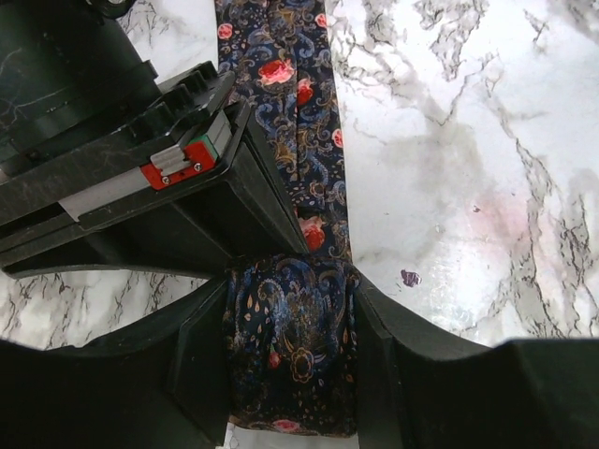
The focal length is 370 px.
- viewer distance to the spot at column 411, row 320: 8.8cm
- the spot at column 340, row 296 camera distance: 11.0cm
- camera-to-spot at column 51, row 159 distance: 9.5cm
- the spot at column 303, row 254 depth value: 13.1cm
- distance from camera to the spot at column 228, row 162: 10.2cm
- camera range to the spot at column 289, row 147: 19.6cm
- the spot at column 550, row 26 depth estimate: 22.0cm
